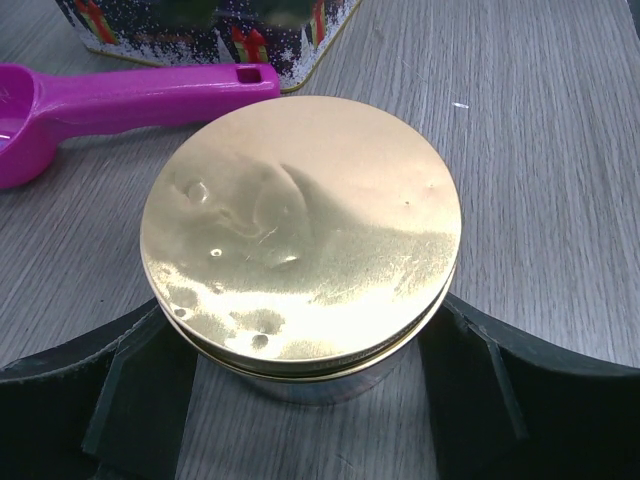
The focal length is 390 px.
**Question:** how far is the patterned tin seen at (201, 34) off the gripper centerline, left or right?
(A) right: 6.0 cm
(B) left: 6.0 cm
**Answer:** (B)

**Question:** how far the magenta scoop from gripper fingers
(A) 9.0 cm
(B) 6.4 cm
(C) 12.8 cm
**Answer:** (C)

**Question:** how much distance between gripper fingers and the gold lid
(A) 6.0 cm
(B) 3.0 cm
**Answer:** (A)

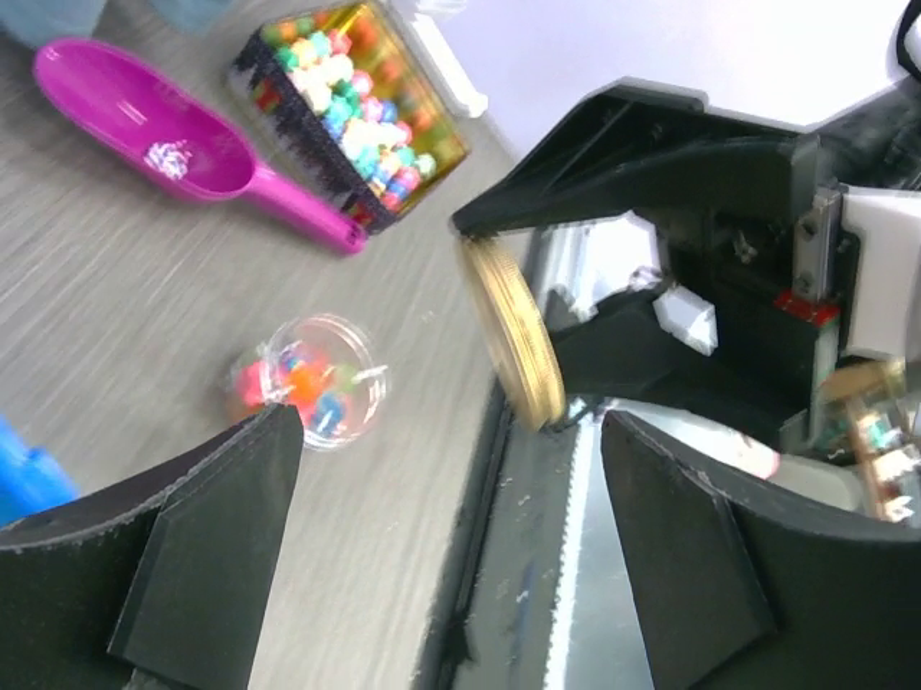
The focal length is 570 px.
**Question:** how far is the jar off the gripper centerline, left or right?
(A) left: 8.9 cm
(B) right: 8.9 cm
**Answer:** (A)

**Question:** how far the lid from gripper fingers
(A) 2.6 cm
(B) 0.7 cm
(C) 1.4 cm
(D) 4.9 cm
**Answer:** (D)

